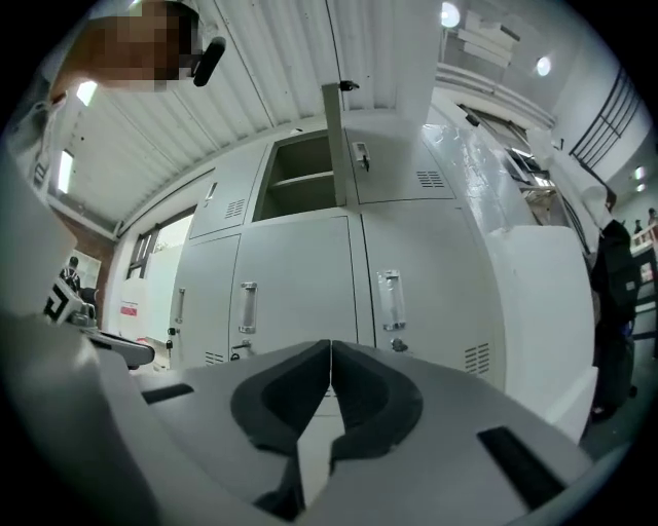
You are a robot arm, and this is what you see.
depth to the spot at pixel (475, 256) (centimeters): 27.2
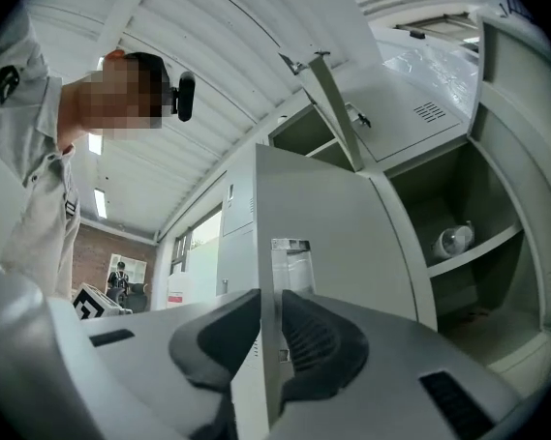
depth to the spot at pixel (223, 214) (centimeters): 65.8
